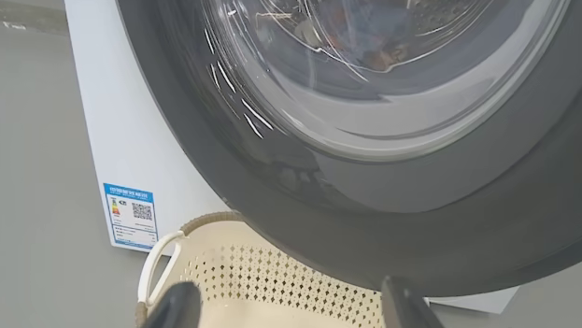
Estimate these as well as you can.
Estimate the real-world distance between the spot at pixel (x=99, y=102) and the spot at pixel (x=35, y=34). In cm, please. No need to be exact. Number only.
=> 92
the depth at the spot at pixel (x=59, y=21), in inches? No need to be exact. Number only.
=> 47
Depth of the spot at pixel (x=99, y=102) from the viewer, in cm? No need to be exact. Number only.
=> 52
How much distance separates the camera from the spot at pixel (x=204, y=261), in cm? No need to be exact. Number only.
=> 57
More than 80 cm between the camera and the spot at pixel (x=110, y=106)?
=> No.
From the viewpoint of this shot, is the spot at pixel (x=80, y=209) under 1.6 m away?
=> Yes.
